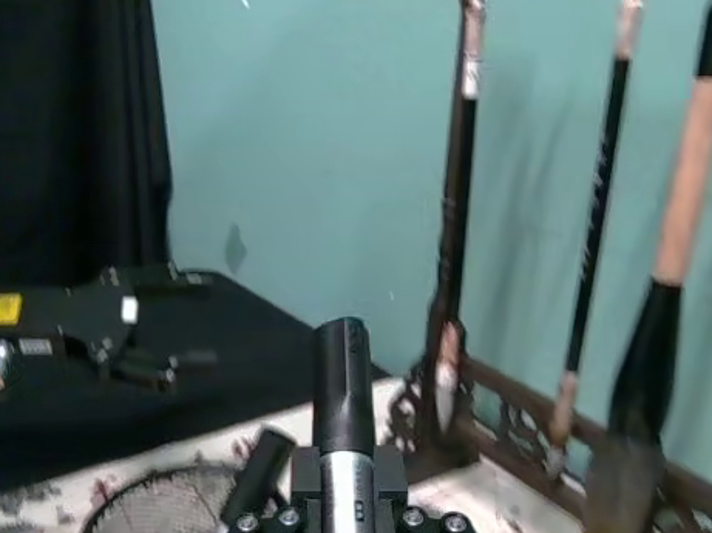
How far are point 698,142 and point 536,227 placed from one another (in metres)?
0.211

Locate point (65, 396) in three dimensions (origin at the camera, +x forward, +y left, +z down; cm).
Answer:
(52.8, 26.1, 11.7)

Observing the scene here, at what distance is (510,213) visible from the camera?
18.60 inches

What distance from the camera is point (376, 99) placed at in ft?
1.887

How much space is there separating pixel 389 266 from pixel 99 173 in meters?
0.598

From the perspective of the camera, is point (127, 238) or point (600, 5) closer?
point (600, 5)

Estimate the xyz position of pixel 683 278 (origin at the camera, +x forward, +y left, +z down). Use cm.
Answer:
(25.8, -13.4, 0.5)

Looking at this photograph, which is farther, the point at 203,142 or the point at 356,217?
the point at 203,142

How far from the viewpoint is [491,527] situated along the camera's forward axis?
0.395m

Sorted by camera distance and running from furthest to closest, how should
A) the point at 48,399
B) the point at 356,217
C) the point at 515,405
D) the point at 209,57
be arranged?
the point at 209,57 > the point at 356,217 > the point at 48,399 > the point at 515,405

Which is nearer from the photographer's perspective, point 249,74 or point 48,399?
point 48,399

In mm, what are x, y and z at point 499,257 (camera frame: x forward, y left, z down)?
(486, -112, -7)

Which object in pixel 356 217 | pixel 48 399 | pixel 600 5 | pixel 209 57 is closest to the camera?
pixel 600 5

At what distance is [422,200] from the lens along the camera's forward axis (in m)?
0.545

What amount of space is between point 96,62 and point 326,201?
51.7 cm

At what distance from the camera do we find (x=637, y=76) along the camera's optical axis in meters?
0.382

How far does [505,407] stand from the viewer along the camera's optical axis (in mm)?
372

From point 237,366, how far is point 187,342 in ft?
0.262

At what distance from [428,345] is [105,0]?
787mm

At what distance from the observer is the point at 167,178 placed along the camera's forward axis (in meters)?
0.984

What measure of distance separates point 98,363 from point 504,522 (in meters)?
0.277

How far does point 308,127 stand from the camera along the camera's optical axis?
2.186 feet

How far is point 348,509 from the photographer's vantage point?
0.488ft
